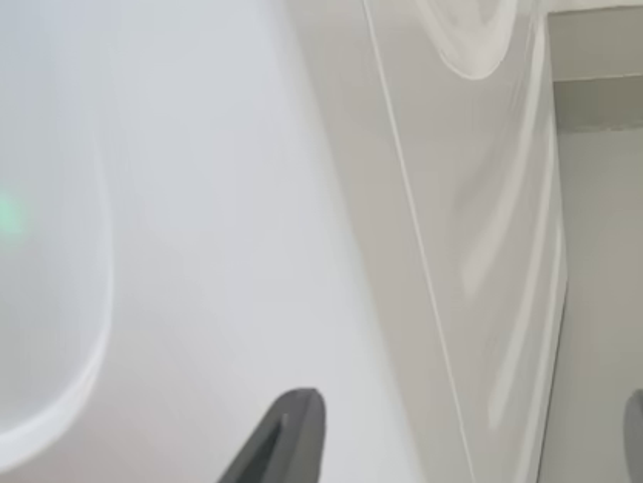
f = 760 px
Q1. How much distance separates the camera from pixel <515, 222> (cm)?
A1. 43.3 cm

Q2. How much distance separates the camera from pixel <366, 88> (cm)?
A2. 22.1 cm

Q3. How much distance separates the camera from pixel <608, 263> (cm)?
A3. 68.2 cm

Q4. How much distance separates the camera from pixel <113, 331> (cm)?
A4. 26.7 cm

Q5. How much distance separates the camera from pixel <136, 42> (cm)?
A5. 19.6 cm

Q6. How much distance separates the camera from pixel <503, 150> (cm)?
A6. 40.1 cm

